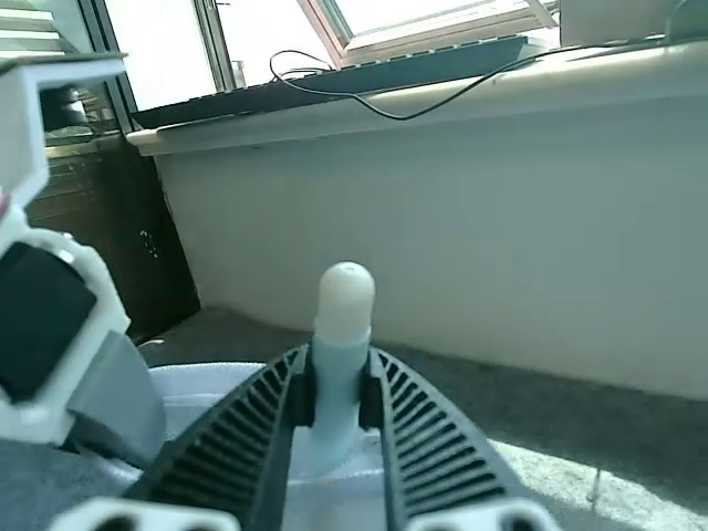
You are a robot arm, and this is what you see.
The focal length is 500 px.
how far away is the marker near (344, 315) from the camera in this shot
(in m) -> around 0.113 meters
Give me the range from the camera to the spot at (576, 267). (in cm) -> around 41.1 centimeters
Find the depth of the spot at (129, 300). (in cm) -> around 70.2 centimeters
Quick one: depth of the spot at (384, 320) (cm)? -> around 55.9 centimeters
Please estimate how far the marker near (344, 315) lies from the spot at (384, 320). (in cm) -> around 44.9 centimeters
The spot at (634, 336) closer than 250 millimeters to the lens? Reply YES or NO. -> NO
